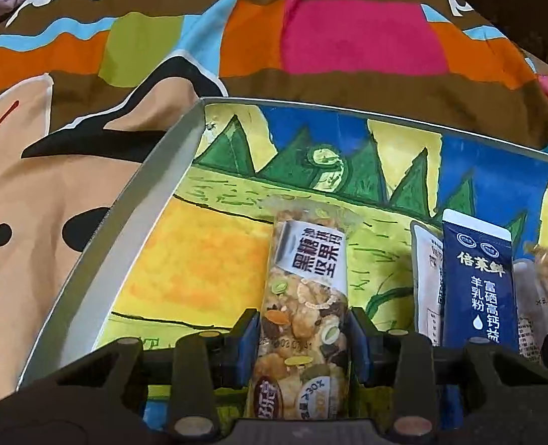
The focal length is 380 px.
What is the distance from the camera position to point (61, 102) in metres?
0.228

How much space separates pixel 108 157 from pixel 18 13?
0.294 m

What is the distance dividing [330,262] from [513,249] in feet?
0.426

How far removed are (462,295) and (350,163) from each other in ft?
0.405

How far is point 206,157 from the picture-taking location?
25.5cm

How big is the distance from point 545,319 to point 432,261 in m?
0.063

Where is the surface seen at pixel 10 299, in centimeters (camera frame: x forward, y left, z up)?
(15.7, 13.9, -3.9)

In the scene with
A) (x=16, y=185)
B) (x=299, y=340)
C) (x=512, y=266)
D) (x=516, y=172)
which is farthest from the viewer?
(x=516, y=172)

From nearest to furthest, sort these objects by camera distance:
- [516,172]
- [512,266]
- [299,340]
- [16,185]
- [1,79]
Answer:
[299,340] < [512,266] < [16,185] < [516,172] < [1,79]

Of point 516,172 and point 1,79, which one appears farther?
point 1,79

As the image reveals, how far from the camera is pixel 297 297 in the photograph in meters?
0.149

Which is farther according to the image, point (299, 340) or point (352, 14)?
point (352, 14)

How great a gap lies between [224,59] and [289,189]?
128mm

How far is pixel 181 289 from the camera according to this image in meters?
0.187

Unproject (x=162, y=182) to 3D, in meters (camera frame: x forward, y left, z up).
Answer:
(0.225, 0.070, 0.025)

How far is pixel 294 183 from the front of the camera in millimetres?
238

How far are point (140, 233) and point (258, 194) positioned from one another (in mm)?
76

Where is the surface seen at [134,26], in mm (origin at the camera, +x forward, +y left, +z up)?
(279, 125, 171)

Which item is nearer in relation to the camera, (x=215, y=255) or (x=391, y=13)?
(x=215, y=255)

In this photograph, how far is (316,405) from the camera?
119 mm

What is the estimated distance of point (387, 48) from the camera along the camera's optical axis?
0.279 m

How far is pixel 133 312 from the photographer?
0.177 m

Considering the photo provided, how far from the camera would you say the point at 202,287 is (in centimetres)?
18.8
